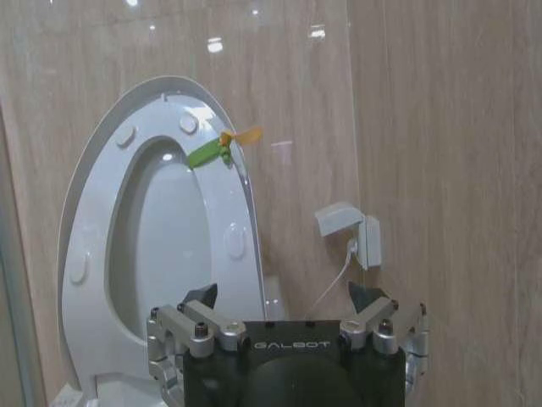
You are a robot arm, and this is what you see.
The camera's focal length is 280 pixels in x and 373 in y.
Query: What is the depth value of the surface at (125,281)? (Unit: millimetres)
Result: 554 millimetres from the camera.
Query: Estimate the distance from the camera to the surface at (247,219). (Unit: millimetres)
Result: 506 millimetres.
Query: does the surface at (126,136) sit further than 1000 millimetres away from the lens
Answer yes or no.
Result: no
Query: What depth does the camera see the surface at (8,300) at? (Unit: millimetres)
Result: It's roughly 843 millimetres from the lens.
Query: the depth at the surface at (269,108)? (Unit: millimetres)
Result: It's roughly 844 millimetres from the lens.
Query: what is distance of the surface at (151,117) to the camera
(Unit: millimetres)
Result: 571 millimetres from the camera.
